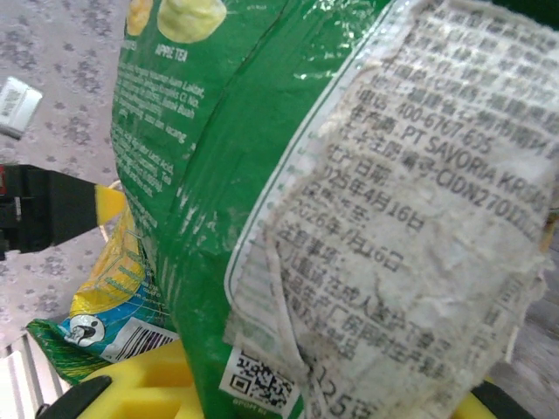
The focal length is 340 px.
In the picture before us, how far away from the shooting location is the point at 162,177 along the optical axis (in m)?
0.06

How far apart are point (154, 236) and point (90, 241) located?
688mm

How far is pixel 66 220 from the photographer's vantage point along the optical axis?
0.27m

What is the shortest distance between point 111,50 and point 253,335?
1.997 ft

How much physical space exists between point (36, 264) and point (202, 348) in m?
0.70

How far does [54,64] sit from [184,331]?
58.5 cm

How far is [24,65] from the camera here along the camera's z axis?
0.47 meters

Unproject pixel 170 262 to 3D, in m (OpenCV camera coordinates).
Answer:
(-0.018, 0.009, 0.057)

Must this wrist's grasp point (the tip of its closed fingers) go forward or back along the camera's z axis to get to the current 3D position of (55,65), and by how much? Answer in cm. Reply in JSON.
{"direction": "forward", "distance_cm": 39.9}

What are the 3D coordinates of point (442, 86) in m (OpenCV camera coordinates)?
(0.021, -0.016, 0.045)

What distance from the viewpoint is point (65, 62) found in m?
0.50

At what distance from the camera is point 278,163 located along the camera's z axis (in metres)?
0.05

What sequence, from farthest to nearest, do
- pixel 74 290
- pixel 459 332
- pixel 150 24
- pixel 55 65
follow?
1. pixel 74 290
2. pixel 55 65
3. pixel 150 24
4. pixel 459 332

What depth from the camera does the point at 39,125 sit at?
0.51 metres

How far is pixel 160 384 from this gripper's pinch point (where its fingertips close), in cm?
3.5

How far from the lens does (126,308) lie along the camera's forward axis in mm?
91

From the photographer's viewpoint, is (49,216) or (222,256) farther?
(49,216)

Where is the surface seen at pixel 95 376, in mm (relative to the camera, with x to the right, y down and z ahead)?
(-35, 32, 64)

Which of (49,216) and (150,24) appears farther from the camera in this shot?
(49,216)

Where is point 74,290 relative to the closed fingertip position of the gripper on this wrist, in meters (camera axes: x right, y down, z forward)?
(-0.416, 0.126, 0.587)

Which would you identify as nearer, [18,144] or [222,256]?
[222,256]

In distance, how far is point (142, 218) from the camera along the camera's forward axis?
0.06 meters

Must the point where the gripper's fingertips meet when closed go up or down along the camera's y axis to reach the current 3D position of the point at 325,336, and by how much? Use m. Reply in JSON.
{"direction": "up", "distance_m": 0.018}

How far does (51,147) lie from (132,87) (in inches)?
22.85

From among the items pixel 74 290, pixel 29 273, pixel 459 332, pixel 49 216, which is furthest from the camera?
pixel 74 290

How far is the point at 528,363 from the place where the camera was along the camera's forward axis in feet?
1.48
